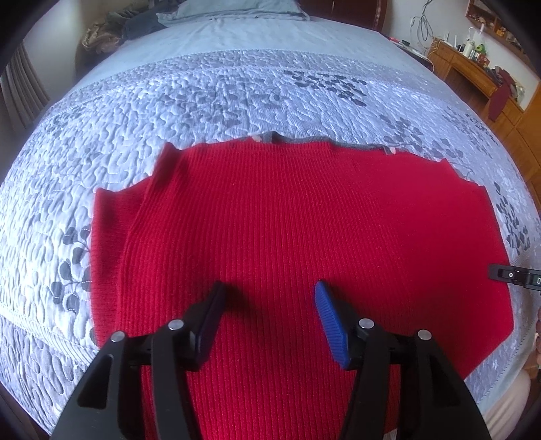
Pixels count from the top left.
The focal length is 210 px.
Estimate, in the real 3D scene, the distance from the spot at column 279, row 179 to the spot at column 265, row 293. Approx. 9.8 centimeters
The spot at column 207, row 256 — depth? Approx. 13.0 centimeters
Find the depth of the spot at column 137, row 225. Approx. 13.6 centimeters
